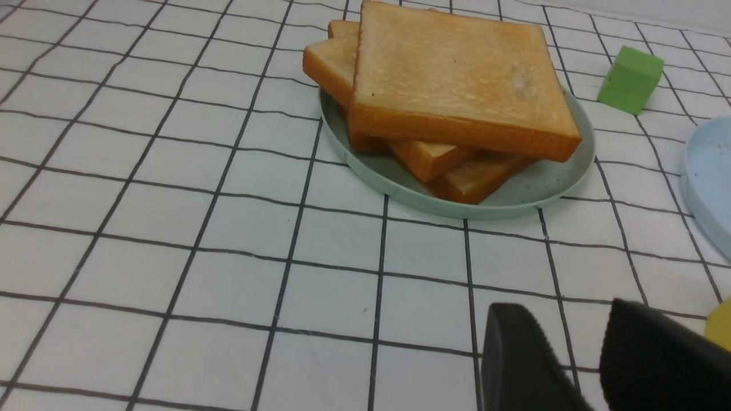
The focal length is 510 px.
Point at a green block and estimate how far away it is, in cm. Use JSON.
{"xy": [635, 72], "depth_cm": 38.8}
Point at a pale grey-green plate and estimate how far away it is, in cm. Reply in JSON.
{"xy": [537, 186], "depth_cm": 33.0}
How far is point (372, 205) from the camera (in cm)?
30.1
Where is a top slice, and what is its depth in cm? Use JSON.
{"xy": [458, 86], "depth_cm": 27.3}
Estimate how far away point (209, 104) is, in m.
0.341
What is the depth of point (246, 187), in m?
0.296
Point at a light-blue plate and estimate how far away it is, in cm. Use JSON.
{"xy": [706, 156], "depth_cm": 38.0}
